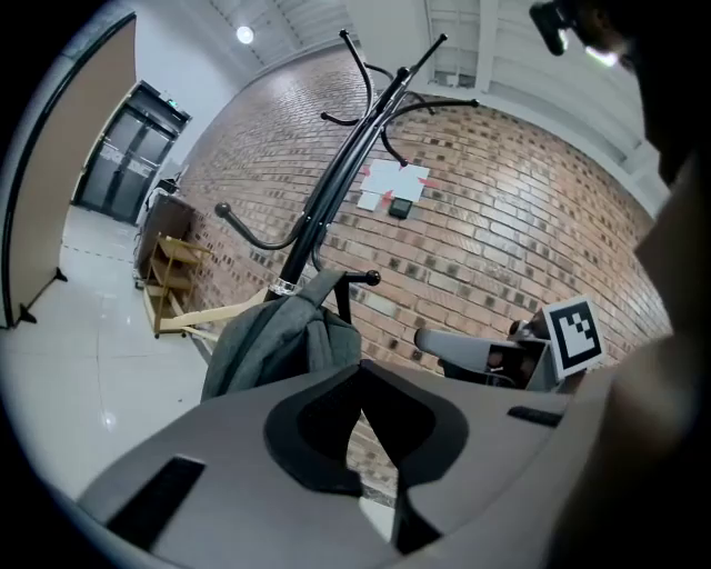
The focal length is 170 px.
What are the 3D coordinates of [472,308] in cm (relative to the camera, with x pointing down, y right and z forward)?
(9.4, 43.0, 54.6)

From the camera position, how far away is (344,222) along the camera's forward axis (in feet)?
2.46

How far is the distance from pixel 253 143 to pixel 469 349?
2.04 m

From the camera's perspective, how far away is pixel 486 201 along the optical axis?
57.5cm

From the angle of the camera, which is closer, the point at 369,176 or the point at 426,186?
the point at 426,186

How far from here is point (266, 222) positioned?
0.91 m

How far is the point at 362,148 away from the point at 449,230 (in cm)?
50.4

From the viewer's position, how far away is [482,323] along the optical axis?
0.53 metres

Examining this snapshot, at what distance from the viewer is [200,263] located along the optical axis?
1.08 meters

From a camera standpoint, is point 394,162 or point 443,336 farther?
point 394,162

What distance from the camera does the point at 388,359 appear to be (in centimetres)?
61.1

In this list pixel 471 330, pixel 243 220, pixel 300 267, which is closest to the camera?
pixel 300 267

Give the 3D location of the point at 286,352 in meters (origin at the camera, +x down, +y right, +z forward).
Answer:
(0.068, -0.068, 0.149)

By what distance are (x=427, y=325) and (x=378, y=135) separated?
1.956 feet

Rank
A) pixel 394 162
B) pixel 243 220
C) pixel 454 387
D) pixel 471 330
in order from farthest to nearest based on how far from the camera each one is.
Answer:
pixel 243 220 → pixel 394 162 → pixel 471 330 → pixel 454 387

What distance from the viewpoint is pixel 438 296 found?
1.942ft

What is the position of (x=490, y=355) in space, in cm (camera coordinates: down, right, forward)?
(6.1, 11.3, 11.3)

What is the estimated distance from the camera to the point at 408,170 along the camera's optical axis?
2.278 ft

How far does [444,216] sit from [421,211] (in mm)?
99

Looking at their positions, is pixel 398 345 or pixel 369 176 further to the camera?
pixel 369 176

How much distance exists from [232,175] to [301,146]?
2.580ft

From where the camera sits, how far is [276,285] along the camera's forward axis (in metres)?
0.25

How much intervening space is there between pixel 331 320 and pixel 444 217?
2.080 ft
